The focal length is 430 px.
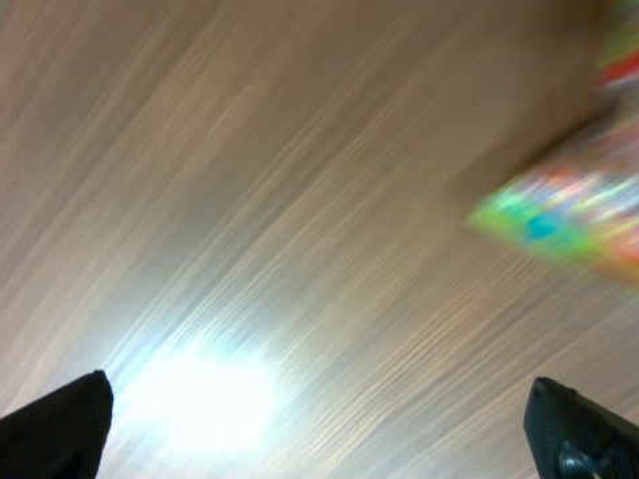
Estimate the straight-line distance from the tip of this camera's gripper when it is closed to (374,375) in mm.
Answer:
193

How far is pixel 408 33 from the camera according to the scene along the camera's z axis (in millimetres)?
245

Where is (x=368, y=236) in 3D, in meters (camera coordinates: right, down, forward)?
(0.030, -0.002, 0.266)

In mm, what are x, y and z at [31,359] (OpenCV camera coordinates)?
(-230, 96, 342)

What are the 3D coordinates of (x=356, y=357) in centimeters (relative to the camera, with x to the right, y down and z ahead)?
(2.4, 7.6, 27.8)

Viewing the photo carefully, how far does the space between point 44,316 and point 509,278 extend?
0.34 m

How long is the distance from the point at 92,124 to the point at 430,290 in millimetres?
254

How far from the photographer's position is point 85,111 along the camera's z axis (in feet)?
0.98

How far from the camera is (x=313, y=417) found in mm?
291

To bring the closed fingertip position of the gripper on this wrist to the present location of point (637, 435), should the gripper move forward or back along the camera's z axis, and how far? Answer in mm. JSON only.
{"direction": "back", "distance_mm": 28}

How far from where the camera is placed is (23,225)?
325 millimetres

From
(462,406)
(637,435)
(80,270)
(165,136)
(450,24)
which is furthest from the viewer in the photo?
(80,270)

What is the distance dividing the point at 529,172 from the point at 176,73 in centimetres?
22.5

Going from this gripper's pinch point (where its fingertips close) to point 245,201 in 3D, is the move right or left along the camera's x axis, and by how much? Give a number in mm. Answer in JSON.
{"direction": "left", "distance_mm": 47}

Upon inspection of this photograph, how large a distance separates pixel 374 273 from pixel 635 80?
173 mm

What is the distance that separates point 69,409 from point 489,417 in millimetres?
250

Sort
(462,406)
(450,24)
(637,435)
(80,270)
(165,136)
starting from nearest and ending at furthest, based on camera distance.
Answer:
(637,435) < (450,24) < (462,406) < (165,136) < (80,270)

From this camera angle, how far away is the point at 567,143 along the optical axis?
234mm

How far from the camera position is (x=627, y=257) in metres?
0.23

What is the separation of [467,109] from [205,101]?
6.37 inches

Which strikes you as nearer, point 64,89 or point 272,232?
point 272,232

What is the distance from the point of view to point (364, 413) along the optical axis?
0.926 feet

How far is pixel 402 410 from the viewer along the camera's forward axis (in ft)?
0.91

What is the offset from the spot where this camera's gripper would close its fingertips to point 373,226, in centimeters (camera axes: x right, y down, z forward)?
(3.3, -4.2, 16.9)

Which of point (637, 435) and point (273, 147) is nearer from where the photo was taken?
point (637, 435)

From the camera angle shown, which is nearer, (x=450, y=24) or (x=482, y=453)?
(x=450, y=24)

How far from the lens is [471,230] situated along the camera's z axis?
252 millimetres
